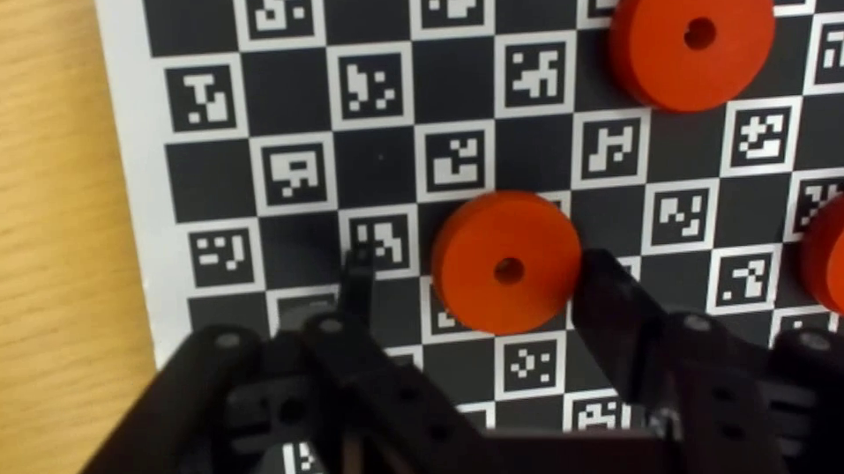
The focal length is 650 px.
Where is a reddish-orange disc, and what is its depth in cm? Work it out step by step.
Location: (694, 15)
Endpoints: (610, 29), (773, 29)
Size in the image = 773 - 610 = 163 px
Actual size ≈ 3.7 cm
Distance from the camera = focal length · actual size / size in the image = 650 · 3.7 / 163 = 14.8 cm
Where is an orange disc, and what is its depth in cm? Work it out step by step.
Location: (505, 248)
Endpoints: (434, 246), (577, 277)
Size in the image = √((577 - 434)² + (277 - 246)²) = 146 px
Actual size ≈ 3.7 cm
Distance from the camera = focal length · actual size / size in the image = 650 · 3.7 / 146 = 16.5 cm
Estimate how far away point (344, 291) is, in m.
0.14
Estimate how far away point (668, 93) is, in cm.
15.0
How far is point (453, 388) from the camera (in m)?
0.18
